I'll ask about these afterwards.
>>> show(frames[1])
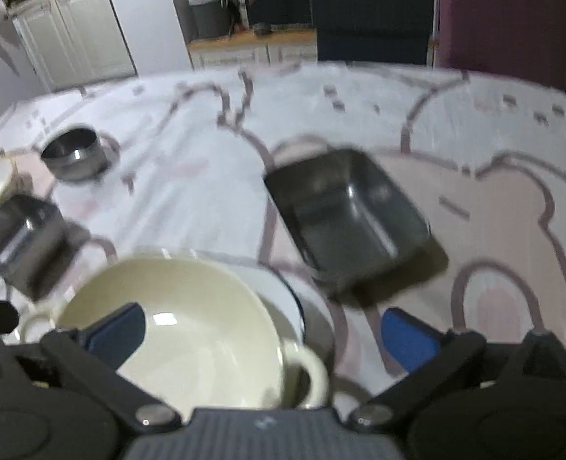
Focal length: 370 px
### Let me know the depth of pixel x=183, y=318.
Pixel x=183, y=318 sits about 26.0cm away.

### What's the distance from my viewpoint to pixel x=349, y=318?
Maybe 27.9cm.

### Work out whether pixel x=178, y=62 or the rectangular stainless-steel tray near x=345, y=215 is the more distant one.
Pixel x=178, y=62 is further.

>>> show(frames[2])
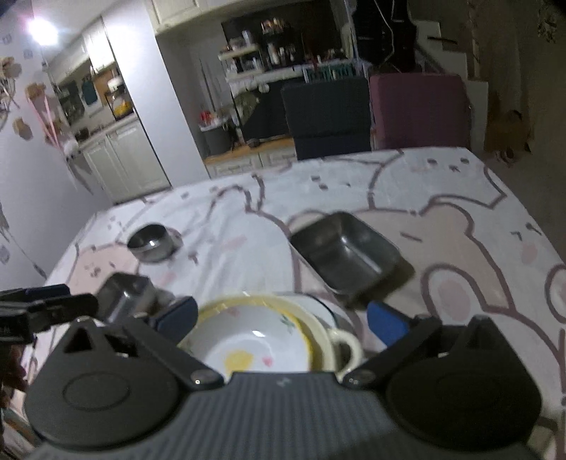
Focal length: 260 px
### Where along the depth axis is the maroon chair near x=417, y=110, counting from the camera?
It's roughly 155.0cm from the lens.

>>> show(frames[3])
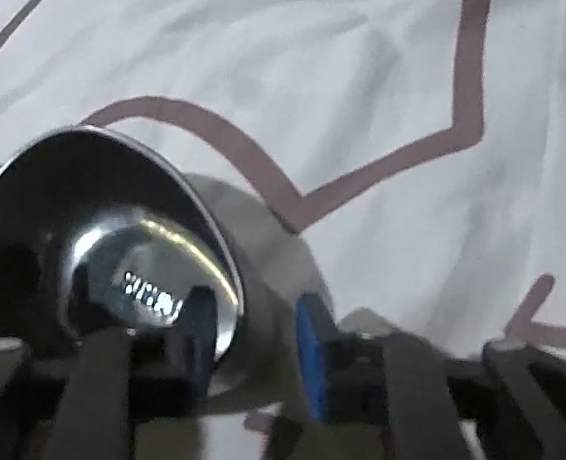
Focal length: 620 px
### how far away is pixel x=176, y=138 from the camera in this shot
Around 25.3cm.

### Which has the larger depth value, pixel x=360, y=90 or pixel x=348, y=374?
Pixel x=360, y=90.

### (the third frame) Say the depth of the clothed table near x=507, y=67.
21.4cm.

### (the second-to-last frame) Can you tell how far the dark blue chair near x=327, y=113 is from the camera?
Looks like 105.9cm.

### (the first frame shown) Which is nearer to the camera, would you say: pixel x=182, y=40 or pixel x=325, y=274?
Closer: pixel x=325, y=274

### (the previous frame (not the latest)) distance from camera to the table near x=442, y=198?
Close to 41.5cm.

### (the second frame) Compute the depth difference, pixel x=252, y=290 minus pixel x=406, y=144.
-135.0cm.

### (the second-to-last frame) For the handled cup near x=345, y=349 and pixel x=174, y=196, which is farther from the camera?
Pixel x=174, y=196 is deeper.

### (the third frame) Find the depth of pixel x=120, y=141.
It's roughly 18.1cm from the lens.

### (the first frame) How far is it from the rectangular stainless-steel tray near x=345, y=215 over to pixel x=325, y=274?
Close to 9.4cm.

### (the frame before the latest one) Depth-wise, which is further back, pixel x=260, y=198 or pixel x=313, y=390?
Pixel x=260, y=198 is the farther one.

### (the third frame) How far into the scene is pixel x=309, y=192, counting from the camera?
I'd estimate 22.0cm.

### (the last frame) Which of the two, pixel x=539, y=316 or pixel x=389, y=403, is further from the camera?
That would be pixel x=539, y=316.

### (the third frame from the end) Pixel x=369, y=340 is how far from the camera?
Maybe 26.4cm.

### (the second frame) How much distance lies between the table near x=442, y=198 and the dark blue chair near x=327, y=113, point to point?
It's about 81.4cm.

